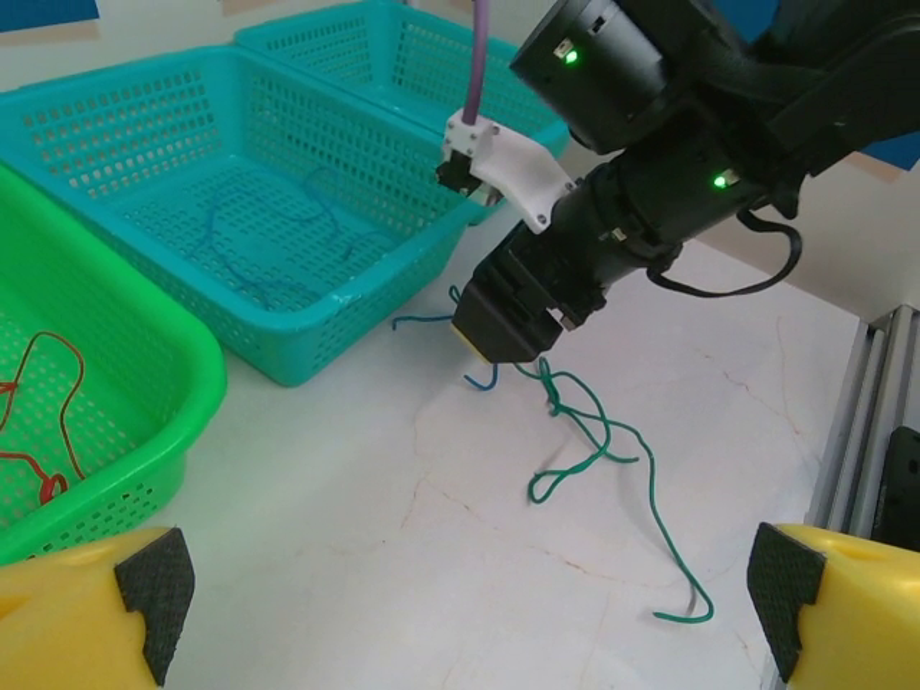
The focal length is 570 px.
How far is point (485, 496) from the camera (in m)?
0.374
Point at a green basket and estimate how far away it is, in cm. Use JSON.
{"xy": [154, 384], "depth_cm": 34.3}
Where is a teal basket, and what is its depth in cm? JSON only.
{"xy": [282, 204], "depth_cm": 55.8}
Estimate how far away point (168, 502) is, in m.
0.332
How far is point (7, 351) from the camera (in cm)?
38.8
